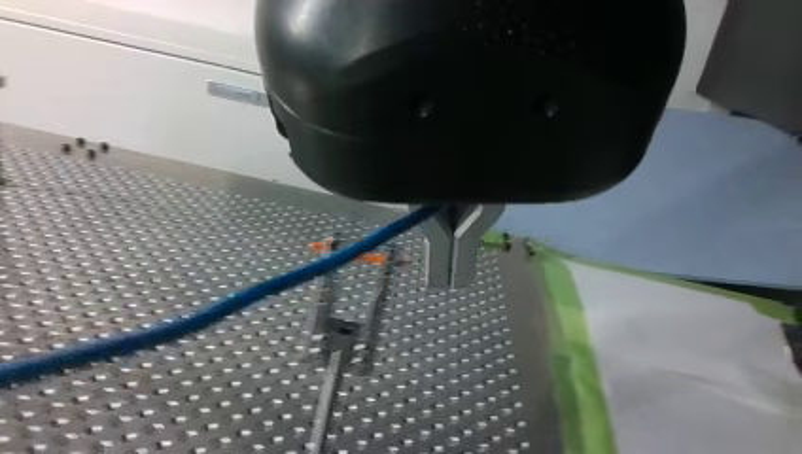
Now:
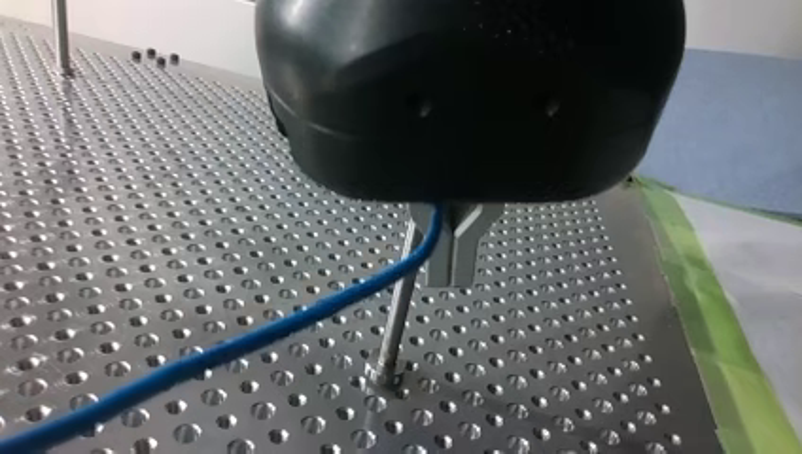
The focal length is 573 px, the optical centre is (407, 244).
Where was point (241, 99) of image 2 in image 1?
[172, 194]
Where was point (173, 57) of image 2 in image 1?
[102, 146]
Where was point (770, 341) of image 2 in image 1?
[634, 430]
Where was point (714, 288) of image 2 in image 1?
[592, 377]
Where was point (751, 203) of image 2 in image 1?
[641, 266]
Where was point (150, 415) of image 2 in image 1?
out of view
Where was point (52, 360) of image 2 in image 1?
out of view
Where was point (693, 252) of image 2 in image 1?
[579, 337]
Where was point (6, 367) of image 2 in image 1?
out of view
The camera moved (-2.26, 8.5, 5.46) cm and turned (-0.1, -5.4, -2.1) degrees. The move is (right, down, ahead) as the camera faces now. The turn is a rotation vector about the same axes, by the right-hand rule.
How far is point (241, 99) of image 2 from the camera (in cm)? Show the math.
Match in image 1: (172, 194)
Lens distortion: small
Without the rotation = (172, 194) rotated by (0.1, 5.4, 2.1) degrees = (235, 187)
Parallax in y = 187 − 99 = 88 px
Pixels from centre = 187 − 244 = -57 px
Depth = (focal length × move down − pixels from centre × move ahead) / parallax = (573 × 8.5 − (-57) × 5.46) / 88 = (4870.5 − (-311.22)) / 88 = 5181.72 / 88 = 58.9 cm
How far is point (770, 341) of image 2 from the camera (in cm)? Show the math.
Match in image 1: (634, 430)
Lens distortion: small
Without the rotation = (634, 430) rotated by (0.1, 5.4, 2.1) degrees = (692, 446)
Parallax in y = 446 − 341 = 105 px
Pixels from centre = 446 − 244 = 202 px
Depth = (focal length × move down − pixels from centre × move ahead) / parallax = (573 × 8.5 − 202 × 5.46) / 105 = (4870.5 − 1102.92) / 105 = 3767.58 / 105 = 35.9 cm
